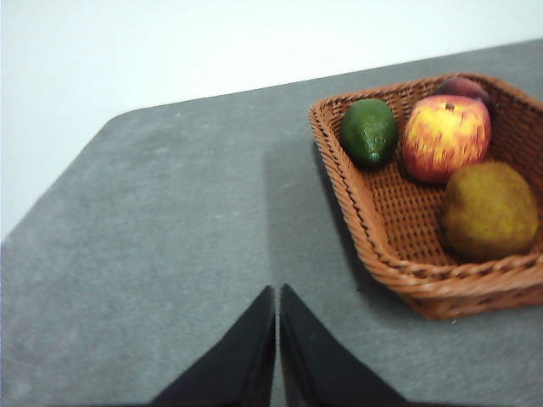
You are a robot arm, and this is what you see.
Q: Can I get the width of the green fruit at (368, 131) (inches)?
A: 2.1 in
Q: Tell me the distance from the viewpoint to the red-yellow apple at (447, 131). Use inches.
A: 11.9 in
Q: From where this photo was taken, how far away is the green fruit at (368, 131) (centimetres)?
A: 35.5 cm
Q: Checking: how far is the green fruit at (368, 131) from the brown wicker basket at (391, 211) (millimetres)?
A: 81 mm
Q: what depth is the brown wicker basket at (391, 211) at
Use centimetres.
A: 32.2 cm
